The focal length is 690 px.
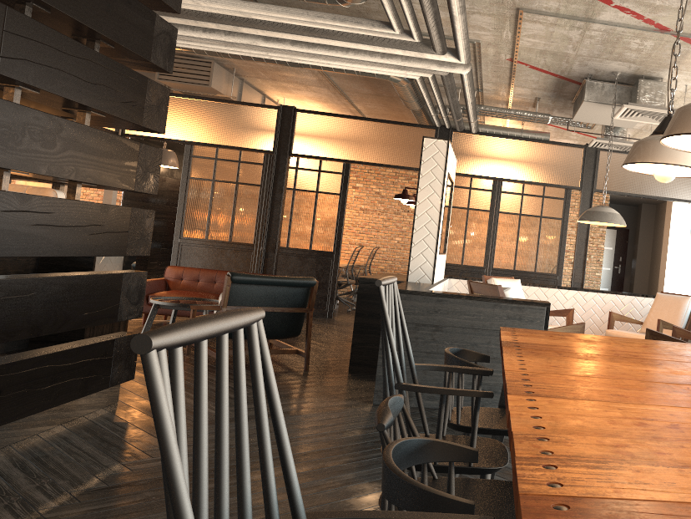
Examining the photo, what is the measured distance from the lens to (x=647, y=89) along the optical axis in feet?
21.0

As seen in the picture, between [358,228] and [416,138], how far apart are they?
513 cm

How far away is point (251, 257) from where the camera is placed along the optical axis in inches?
425

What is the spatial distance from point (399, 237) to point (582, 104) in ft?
23.8

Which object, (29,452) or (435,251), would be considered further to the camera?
(435,251)

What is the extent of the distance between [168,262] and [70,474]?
45.5 feet

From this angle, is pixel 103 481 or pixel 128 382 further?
pixel 128 382

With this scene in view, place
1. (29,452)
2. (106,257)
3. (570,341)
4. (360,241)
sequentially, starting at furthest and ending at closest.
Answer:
(360,241), (106,257), (29,452), (570,341)

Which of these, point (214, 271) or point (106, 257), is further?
point (214, 271)

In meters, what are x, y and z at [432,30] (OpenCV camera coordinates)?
(0.59, -1.65, 5.07)

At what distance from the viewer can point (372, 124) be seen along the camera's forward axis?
370 inches

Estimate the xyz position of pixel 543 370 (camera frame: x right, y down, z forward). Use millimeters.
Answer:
(602, 356, 2145)

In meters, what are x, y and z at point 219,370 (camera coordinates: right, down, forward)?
(-0.15, 0.14, 1.02)

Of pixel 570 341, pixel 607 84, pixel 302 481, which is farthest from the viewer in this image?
pixel 607 84

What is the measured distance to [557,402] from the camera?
168cm

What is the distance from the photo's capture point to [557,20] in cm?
542

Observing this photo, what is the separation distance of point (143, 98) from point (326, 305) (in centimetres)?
616

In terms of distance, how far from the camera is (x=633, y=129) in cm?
902

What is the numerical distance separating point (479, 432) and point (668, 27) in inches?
155

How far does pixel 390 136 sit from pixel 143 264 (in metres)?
8.27

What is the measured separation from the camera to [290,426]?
178 inches

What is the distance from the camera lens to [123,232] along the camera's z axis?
4718 millimetres

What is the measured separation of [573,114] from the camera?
7.90m
